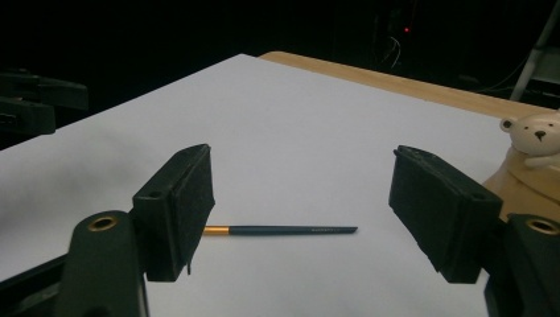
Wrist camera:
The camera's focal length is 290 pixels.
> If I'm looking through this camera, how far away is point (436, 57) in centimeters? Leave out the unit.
159
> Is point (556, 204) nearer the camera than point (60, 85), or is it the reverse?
point (556, 204)
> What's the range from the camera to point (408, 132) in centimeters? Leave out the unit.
34
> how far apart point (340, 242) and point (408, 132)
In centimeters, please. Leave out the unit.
18
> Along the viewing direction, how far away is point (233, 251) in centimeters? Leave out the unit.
24
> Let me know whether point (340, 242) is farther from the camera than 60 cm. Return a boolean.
False
